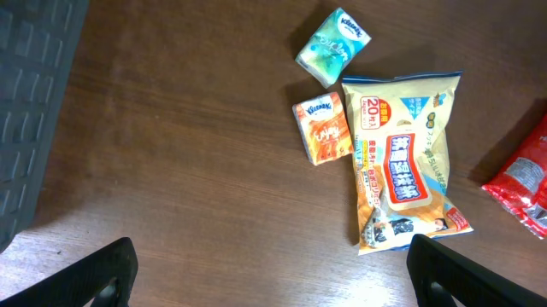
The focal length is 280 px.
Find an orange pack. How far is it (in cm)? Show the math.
Pixel: (320, 115)
Edges: (314, 98), (334, 159)
Apparent span = sqrt((334 - 314)**2 + (159 - 98)**2) = 64 px
Real span ~ 7.5 cm
Distance from the camera = focal length * real span / apparent span = 280 * 7.5 / 64 = 32.8 cm
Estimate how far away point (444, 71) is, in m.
0.359
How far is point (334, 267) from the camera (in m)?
0.363
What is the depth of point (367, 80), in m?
0.325
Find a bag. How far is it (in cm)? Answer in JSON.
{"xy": [517, 187], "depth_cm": 35.0}
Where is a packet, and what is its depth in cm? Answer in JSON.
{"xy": [399, 107], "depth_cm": 31.9}
